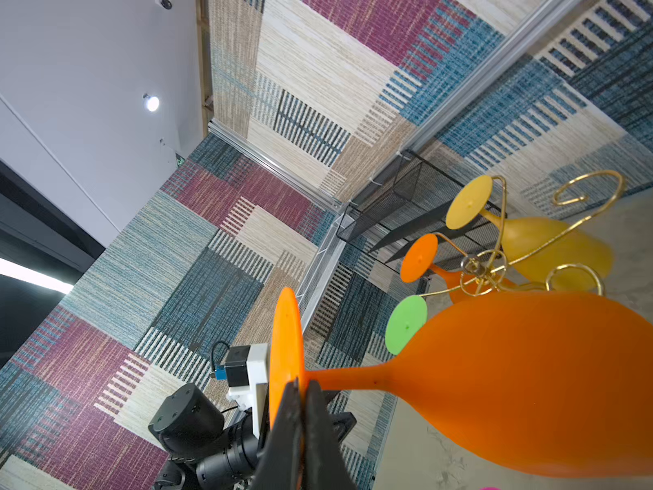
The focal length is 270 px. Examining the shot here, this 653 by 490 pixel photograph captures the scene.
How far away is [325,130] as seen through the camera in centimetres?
77.4

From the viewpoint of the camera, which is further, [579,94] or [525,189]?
[525,189]

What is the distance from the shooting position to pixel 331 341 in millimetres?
900

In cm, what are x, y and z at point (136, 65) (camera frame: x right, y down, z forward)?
(-137.2, -121.2, 184.8)

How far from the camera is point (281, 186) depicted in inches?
39.14

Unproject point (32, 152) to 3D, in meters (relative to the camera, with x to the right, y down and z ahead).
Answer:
(-1.776, -0.520, 1.488)

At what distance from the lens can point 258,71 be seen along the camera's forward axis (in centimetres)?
69.6

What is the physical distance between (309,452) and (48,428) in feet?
2.912

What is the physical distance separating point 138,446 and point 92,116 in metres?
2.053

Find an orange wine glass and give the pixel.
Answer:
(550, 382)

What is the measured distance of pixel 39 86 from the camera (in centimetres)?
133.6

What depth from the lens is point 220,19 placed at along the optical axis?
2.036 feet

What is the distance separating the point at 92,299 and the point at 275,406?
2.684ft

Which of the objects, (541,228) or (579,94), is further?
(579,94)

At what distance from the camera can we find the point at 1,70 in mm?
1148

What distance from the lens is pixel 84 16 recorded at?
136.7cm

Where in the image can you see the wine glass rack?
(482, 268)

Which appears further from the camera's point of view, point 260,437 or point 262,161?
point 262,161

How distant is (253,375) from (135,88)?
2494mm
